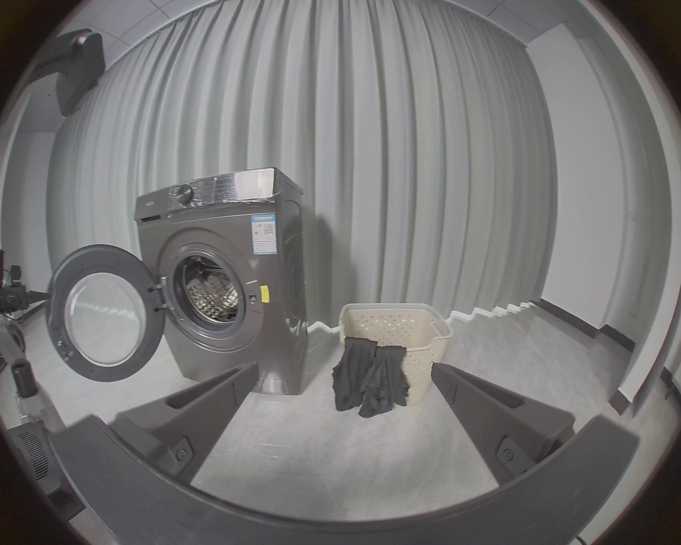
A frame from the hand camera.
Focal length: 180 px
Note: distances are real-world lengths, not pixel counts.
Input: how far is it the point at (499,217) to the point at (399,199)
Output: 78.5 centimeters.
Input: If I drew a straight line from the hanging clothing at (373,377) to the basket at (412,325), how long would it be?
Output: 36.2 centimeters.
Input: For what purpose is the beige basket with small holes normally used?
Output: It is normally used for holding and carrying clothes.
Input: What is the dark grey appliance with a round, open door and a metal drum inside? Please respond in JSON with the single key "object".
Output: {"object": "washing machine"}
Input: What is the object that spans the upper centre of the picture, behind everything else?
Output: A pleated curtain
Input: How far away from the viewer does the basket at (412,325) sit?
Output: 77.1 centimeters.
